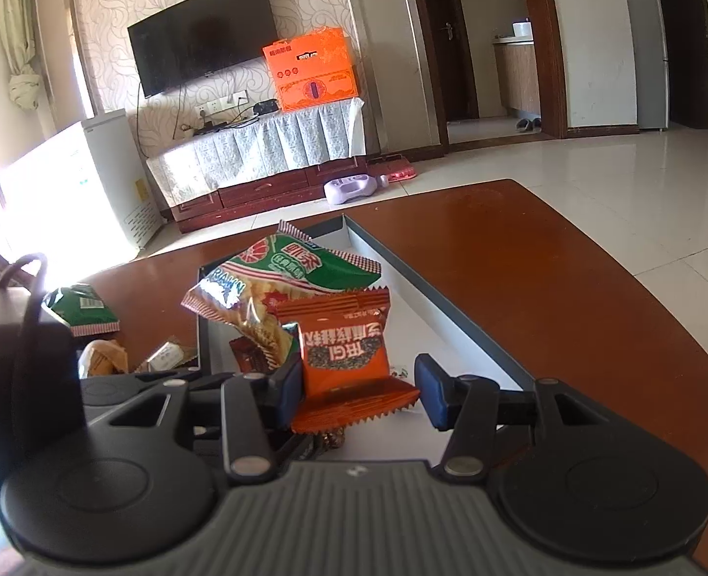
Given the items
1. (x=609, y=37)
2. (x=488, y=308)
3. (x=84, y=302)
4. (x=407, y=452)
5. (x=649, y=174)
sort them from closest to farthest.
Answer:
1. (x=407, y=452)
2. (x=488, y=308)
3. (x=84, y=302)
4. (x=649, y=174)
5. (x=609, y=37)

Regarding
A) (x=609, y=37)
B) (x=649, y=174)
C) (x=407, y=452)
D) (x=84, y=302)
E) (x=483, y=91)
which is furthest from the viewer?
(x=483, y=91)

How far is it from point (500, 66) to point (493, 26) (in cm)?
44.5

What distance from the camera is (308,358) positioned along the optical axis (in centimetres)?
13.0

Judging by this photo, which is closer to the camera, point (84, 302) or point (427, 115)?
point (84, 302)

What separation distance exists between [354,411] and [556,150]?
8.025ft

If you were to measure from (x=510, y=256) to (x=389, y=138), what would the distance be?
200.2 cm

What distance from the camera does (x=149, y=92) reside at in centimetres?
180.5

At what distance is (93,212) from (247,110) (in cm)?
113.1

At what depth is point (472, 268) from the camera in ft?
1.129

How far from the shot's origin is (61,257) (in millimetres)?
1772

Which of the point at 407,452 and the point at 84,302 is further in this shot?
the point at 84,302

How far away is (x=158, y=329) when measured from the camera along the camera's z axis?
1.185 feet

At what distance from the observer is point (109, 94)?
183.0 cm

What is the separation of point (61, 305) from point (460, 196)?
546 millimetres

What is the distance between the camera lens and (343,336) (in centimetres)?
13.6

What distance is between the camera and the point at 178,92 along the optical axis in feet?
6.253

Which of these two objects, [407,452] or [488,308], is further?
[488,308]

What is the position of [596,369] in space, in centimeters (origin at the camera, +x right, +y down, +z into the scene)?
(17.4, 6.0, 21.6)

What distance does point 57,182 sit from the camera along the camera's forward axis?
150.3 centimetres

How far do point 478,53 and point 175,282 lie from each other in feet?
11.695

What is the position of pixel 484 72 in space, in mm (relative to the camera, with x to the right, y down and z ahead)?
(1262, -2078, 2924)

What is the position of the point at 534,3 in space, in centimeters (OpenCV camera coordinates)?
(127.0, -199.2, 173.6)
